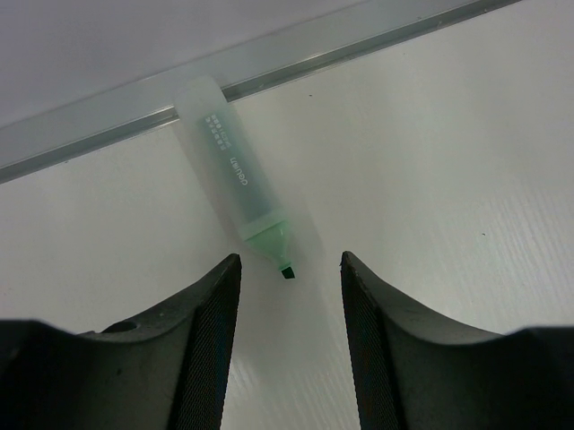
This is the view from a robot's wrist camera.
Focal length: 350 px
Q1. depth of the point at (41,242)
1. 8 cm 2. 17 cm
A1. 2.

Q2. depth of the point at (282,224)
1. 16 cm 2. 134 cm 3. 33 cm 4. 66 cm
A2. 1.

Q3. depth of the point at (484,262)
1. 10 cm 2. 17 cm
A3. 2.

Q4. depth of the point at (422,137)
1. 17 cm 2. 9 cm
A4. 1.

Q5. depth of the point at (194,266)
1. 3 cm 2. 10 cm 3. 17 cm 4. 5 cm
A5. 3.

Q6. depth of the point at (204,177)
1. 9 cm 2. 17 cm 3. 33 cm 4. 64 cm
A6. 2.

